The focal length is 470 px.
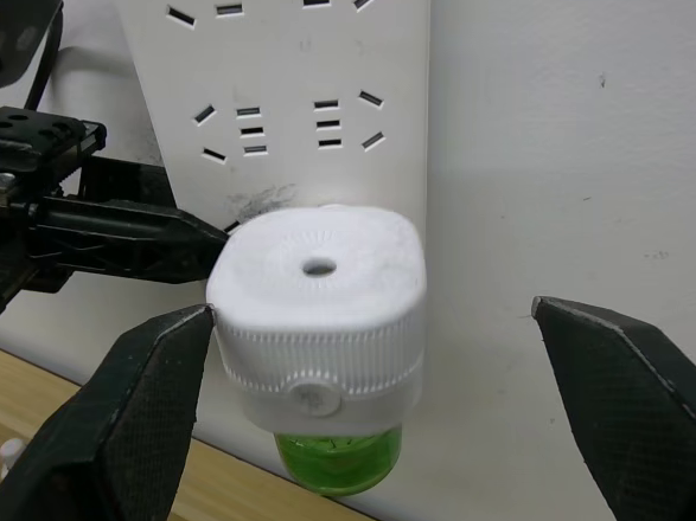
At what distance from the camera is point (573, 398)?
0.294 feet

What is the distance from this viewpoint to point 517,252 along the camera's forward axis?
0.658 feet

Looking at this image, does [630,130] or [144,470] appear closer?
[144,470]

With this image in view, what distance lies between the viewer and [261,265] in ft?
0.40

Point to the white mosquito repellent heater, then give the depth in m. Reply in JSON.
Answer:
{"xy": [319, 297], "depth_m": 0.108}

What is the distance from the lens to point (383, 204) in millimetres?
158

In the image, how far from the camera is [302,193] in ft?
0.51

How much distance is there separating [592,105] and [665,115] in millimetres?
23

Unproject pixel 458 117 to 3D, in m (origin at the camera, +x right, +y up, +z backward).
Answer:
(0.042, 0.055, -0.180)

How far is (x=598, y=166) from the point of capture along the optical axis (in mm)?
173

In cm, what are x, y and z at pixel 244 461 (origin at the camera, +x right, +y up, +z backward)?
(-8.0, -15.5, -35.2)

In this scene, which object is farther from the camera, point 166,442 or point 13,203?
point 13,203

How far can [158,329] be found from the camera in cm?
7.9

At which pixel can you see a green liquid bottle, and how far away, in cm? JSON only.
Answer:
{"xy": [339, 460], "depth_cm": 13.9}

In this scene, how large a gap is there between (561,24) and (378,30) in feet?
0.23

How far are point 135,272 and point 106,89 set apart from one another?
13.7cm

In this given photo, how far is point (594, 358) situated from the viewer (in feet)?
0.27

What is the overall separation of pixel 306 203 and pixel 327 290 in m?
0.06

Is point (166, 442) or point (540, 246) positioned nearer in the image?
point (166, 442)
